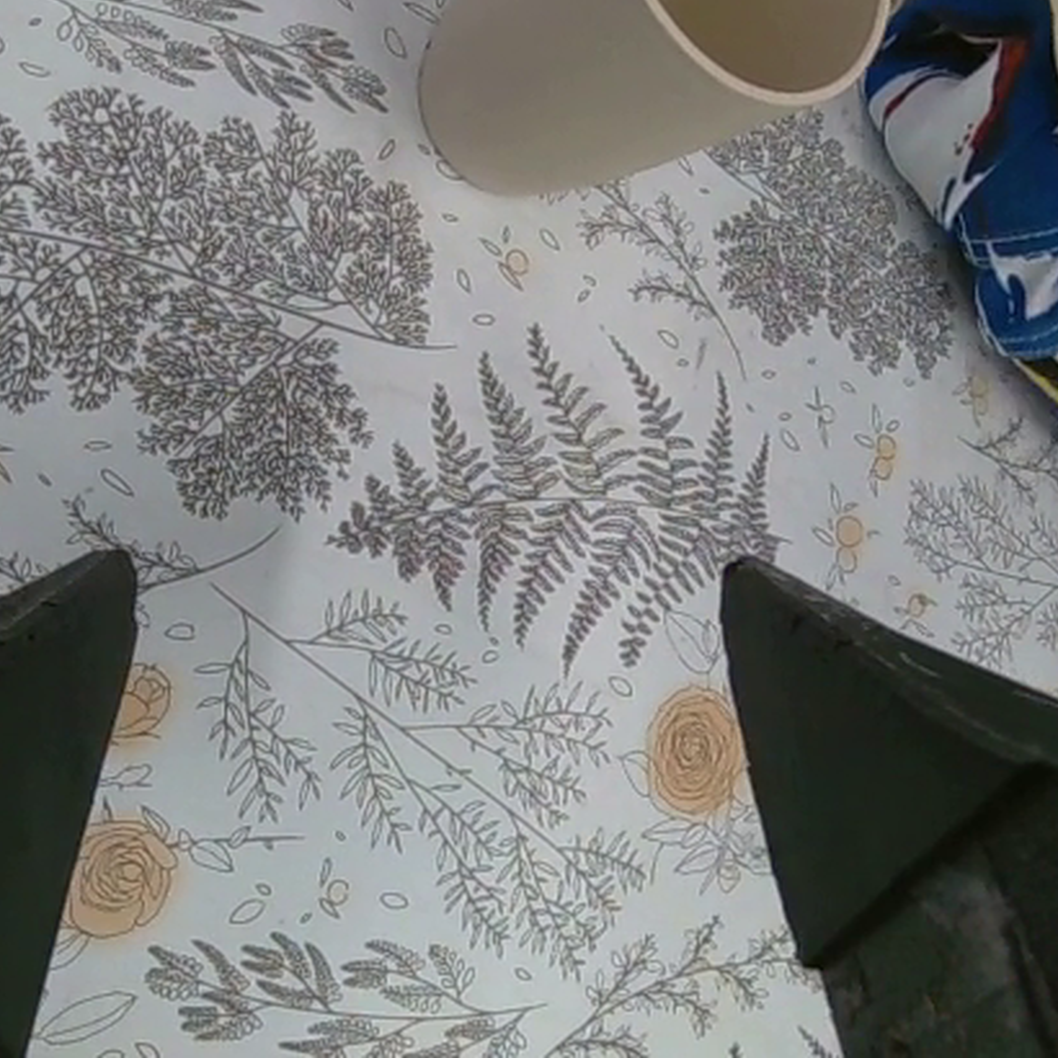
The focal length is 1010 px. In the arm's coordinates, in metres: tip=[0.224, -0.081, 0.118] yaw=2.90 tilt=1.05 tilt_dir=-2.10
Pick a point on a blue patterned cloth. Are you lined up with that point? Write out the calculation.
Blue patterned cloth: at (966, 104)
Spot straight below the gripper: (224, 570)
Offset right in the image ≈ 0.231 m
Offset up in the image ≈ 0.154 m
Image right, in the arm's axes = (cos(yaw), sin(yaw)) = (cos(2.90), sin(2.90)) = (-0.971, 0.239)
Image up, in the arm's axes = (-sin(yaw), cos(yaw)) = (-0.239, -0.971)
Move = offset right × image right + offset up × image up = 0.231 × (-0.971, 0.239) + 0.154 × (-0.239, -0.971) = (-0.261, -0.094) m
Goal = tip + move = (0.224, -0.081) + (-0.261, -0.094) = (-0.037, -0.175) m
Length of the move = √((-0.261)² + (-0.094)²) = 0.277 m
Lined up (within 0.02 m)? 0.277 ≥ 0.02, so no
